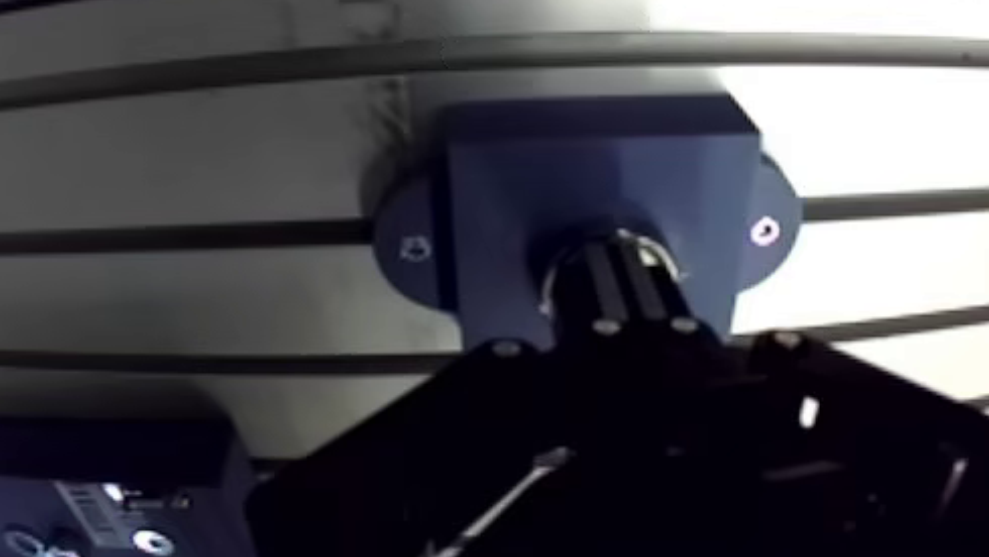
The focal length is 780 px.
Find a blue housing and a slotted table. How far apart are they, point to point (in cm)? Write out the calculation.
Blue housing: at (509, 174), depth ≈ 17.9 cm
Slotted table: at (953, 114), depth ≈ 19.8 cm
Difference in the image plane ≈ 13.7 cm
Depth difference = 19.8 - 17.9 = 1.9 cm
Straight-line distance = √(difference in the image plane² + depth difference²) = √(13.7² + 1.9²) = 13.8 cm
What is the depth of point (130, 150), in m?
0.202
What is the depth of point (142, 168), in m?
0.205
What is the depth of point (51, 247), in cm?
22.2
